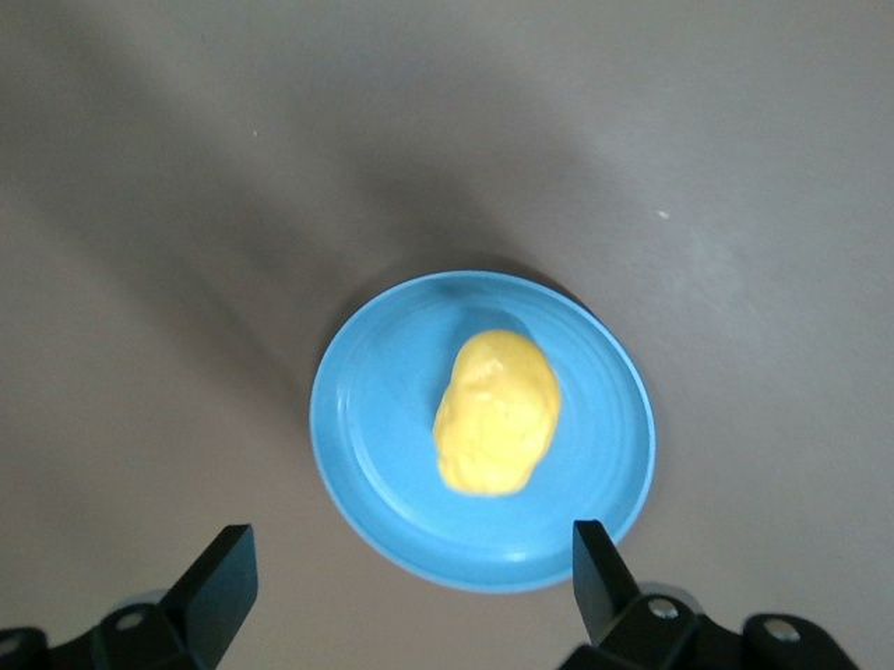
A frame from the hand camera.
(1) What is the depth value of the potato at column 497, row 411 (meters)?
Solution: 0.270 meters, roughly.
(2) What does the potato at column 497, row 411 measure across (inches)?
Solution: The potato at column 497, row 411: about 2.3 inches.
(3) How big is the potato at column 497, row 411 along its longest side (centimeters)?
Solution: 8.7 centimeters or so.
